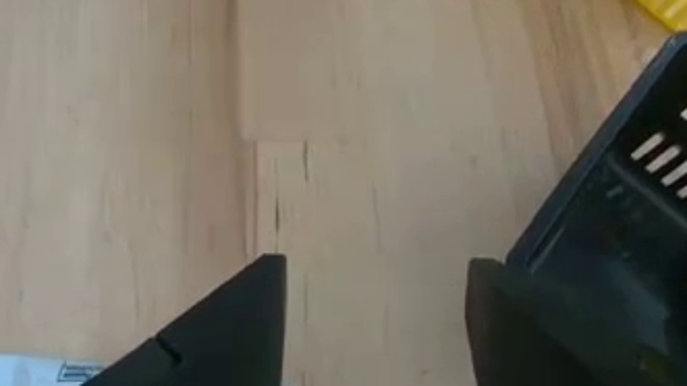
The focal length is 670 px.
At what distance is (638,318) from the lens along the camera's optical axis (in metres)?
0.23

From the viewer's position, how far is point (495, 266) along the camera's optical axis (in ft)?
0.33

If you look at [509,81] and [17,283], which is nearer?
[17,283]

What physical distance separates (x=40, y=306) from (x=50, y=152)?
4.7 centimetres

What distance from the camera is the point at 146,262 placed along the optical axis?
19.7cm

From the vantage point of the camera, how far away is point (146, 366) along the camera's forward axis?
0.07m

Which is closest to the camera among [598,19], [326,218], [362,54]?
[326,218]

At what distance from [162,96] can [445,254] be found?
10.5 cm

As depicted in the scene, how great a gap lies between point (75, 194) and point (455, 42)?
14.7 centimetres

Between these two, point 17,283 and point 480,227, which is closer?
point 17,283

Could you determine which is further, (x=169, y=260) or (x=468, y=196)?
(x=468, y=196)

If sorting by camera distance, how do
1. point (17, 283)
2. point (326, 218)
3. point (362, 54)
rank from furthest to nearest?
point (362, 54)
point (326, 218)
point (17, 283)

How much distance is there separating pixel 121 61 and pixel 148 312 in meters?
0.08

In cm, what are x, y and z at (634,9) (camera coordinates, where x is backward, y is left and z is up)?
(-28.6, -12.3, 7.8)

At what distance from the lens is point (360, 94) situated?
23.7 centimetres

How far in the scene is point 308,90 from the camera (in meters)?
0.23

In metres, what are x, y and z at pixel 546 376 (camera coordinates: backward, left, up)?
(-0.077, -0.023, -0.021)

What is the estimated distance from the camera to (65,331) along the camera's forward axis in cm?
18.4

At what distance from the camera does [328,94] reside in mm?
234

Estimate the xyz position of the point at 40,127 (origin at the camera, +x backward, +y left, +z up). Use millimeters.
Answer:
(-204, 93, 20)

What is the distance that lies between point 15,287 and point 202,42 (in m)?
0.10

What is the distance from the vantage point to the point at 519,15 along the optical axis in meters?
0.27
